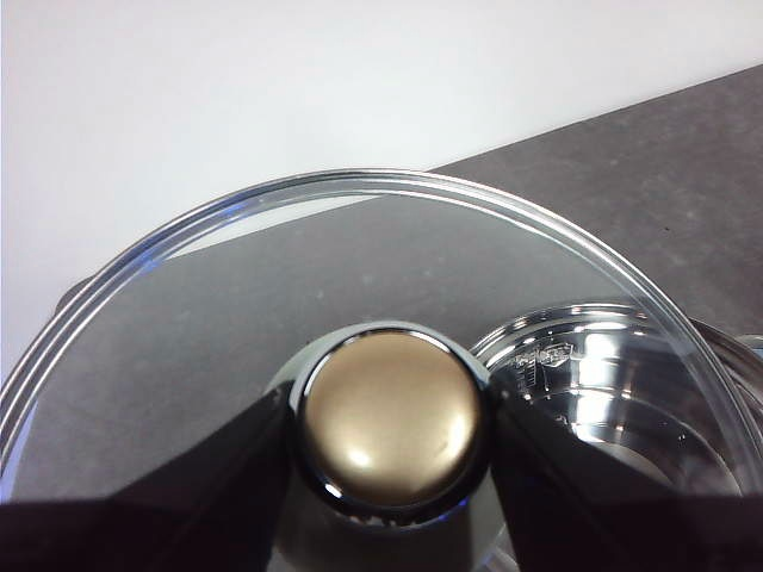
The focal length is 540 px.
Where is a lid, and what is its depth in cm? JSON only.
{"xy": [184, 330], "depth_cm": 71.7}
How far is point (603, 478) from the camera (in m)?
0.084
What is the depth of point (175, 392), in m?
0.639
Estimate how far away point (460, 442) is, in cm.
10.6
